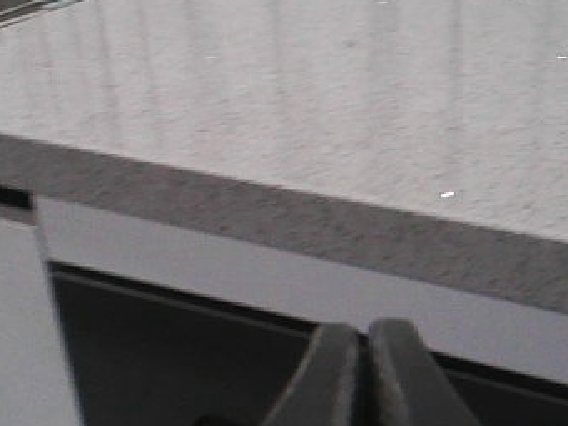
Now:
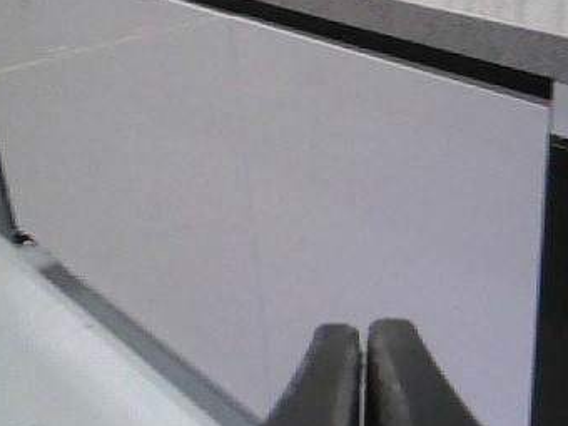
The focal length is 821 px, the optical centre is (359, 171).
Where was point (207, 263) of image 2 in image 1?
out of view
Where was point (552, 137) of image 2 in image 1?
[51, 265]
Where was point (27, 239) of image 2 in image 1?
out of view
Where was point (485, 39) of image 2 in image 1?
out of view
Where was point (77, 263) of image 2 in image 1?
out of view
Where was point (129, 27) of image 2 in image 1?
out of view
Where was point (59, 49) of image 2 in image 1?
out of view
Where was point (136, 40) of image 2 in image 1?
out of view
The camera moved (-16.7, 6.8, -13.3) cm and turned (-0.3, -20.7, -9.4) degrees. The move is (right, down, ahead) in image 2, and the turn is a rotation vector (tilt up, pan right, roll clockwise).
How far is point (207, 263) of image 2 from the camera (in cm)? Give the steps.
Same point in image 1: out of view, so can't triangulate
Estimated depth ≈ 122.5 cm
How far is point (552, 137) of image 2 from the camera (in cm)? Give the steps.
Same point in image 1: (51, 265)
Lens distortion: small
Without the rotation = (51, 265) rotated by (0.3, 20.7, 9.4) degrees = (350, 230)
Parallax in x = 350 - 552 = -202 px
Pixels from centre = 350 - 359 = -9 px
Depth = (focal length · move right - pixels from centre · move ahead) / parallax = (821 · (-16.7) - (-9) · (-13.3)) / (-202) = (-13710.7 - 119.7) / (-202) = -13830.4 / (-202) = 68.5 cm
